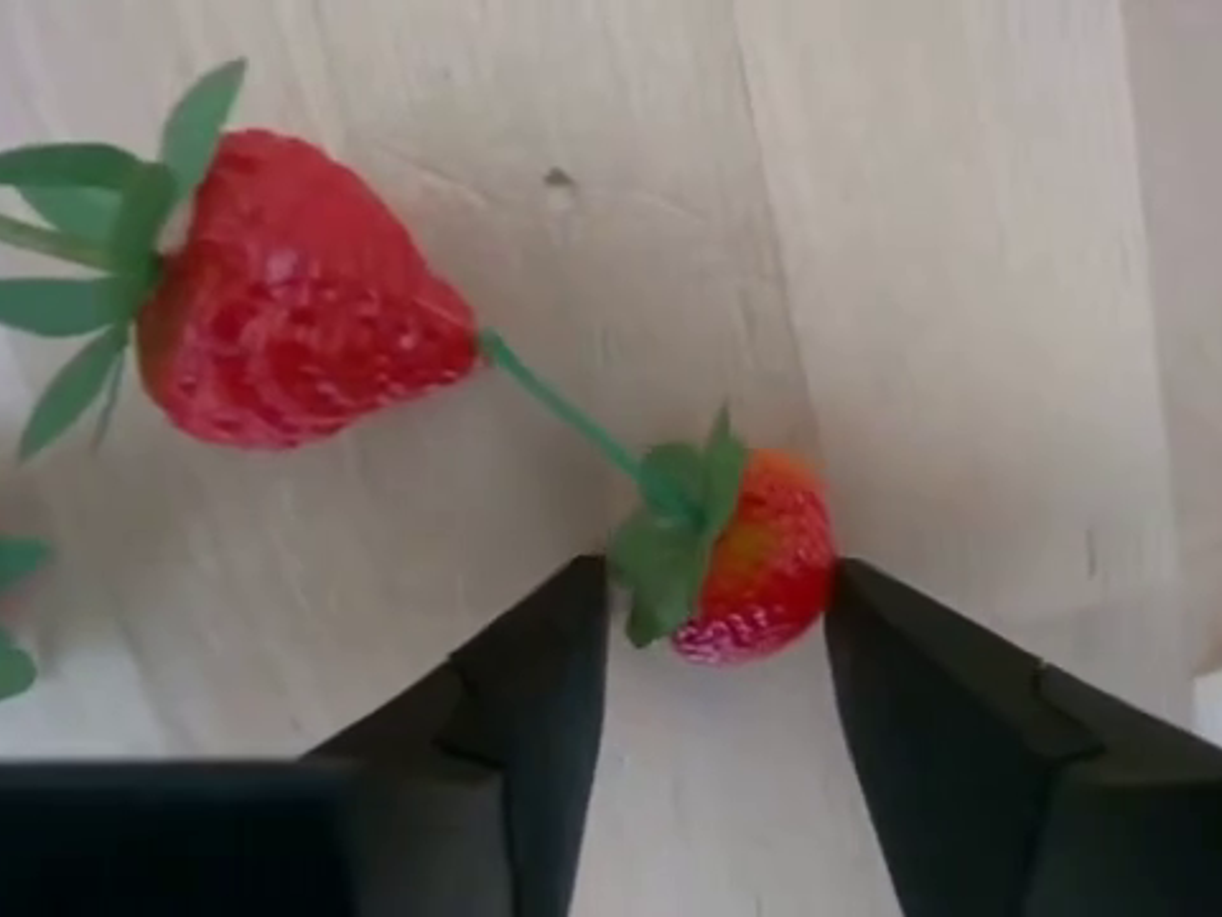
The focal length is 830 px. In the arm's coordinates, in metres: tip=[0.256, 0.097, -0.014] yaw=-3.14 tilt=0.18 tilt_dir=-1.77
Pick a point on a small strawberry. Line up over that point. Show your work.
Small strawberry: pixel (734, 554)
Spot straight below the gripper: (727, 595)
Gap right in the picture ≈ 0.000 m
Gap up in the picture ≈ 0.008 m
Picture right, in the arm's axes = (cos(yaw), sin(yaw)) = (cos(-3.14), sin(-3.14)) = (-1.000, -0.002)
Picture up, in the arm's axes = (-sin(yaw), cos(yaw)) = (0.002, -1.000)
Move = gap right * picture right + gap up * picture up = 0.000 * (-1.000, -0.002) + 0.008 * (0.002, -1.000) = (0.000, -0.008) m
Target = tip + move = (0.256, 0.097) + (0.000, -0.008) = (0.256, 0.089) m
Length of the move = sqrt(0.000^2 + (-0.008)^2) = 0.008 m
Lined up to begin with (within 0.02 m)? 0.008 < 0.02, so yes
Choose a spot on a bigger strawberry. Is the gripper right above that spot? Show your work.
Bigger strawberry: pixel (296, 289)
Spot straight below the gripper: (727, 595)
Gap right in the picture ≈ -0.043 m
Gap up in the picture ≈ 0.039 m
Picture right, in the arm's axes = (cos(yaw), sin(yaw)) = (cos(-3.14), sin(-3.14)) = (-1.000, -0.002)
Picture up, in the arm's axes = (-sin(yaw), cos(yaw)) = (0.002, -1.000)
Move = gap right * picture right + gap up * picture up = -0.043 * (-1.000, -0.002) + 0.039 * (0.002, -1.000) = (0.043, -0.039) m
Target = tip + move = (0.256, 0.097) + (0.043, -0.039) = (0.299, 0.058) m
Length of the move = sqrt(0.043^2 + (-0.039)^2) = 0.058 m
Lined up (within 0.02 m)? 0.058 >= 0.02, so no
